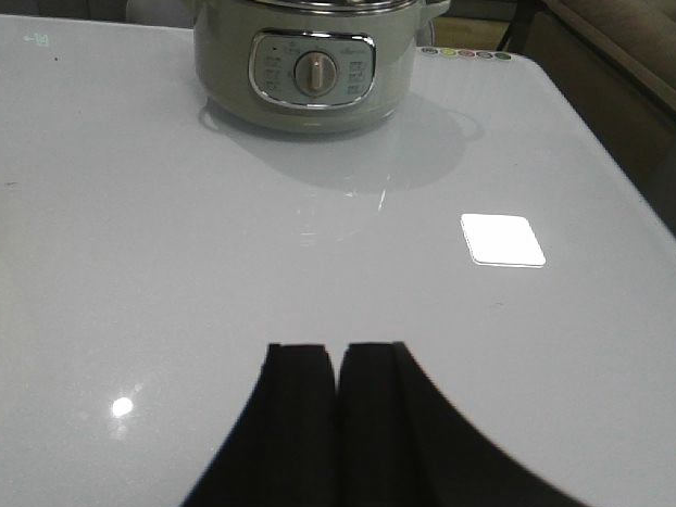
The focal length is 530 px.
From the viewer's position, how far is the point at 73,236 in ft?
1.41

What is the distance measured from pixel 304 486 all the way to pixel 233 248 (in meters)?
0.37

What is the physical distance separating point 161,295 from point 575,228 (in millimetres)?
376

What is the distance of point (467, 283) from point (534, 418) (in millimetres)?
118

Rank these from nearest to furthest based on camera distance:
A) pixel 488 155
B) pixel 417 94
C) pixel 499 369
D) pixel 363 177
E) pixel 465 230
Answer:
pixel 499 369
pixel 465 230
pixel 363 177
pixel 488 155
pixel 417 94

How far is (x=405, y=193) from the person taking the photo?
20.51 inches

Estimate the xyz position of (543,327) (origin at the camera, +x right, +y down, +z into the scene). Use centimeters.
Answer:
(15.5, 5.6, 40.9)

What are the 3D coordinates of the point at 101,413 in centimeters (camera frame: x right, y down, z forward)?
(-14.1, 9.5, 32.2)

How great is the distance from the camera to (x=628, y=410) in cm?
36.4

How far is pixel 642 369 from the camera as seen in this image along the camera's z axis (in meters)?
0.39

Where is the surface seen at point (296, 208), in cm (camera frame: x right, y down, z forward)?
(-3.8, -4.1, 48.5)

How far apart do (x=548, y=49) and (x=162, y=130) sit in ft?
4.23

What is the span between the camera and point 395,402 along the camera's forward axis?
96 millimetres

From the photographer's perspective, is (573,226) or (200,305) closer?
(200,305)

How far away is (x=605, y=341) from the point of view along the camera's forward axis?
40.7 centimetres

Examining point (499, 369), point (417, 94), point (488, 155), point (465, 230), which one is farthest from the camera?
point (417, 94)

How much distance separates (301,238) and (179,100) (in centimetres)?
27.4

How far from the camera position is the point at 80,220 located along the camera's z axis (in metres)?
0.45

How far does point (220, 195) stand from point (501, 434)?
30.6 cm

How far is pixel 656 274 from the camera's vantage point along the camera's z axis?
0.47 m

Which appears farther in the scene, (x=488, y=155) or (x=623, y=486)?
(x=488, y=155)

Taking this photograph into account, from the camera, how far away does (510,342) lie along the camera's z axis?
0.39m

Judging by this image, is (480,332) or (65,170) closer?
(480,332)
